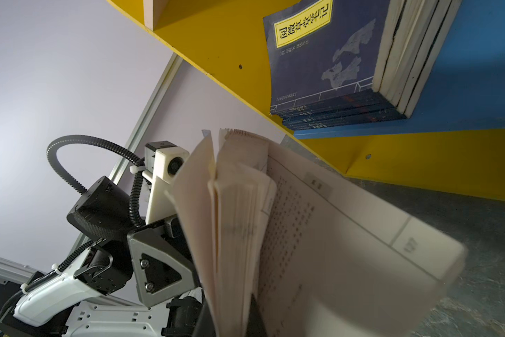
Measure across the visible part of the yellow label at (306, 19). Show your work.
True size ≈ 8.5 cm
Edges: (275, 37), (331, 7)
Apparent size = √((331 - 275)² + (37 - 7)²) = 64 px
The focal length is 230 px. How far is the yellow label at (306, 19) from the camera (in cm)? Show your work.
Distance from the camera = focal length · true size / apparent size = 230 · 8.5 / 64 = 30.5 cm
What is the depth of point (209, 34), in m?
0.334
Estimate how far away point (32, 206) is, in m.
0.663
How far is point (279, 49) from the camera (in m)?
0.344
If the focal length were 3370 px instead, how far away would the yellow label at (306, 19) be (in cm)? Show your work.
Distance from the camera = focal length · true size / apparent size = 3370 · 8.5 / 64 = 447.6 cm
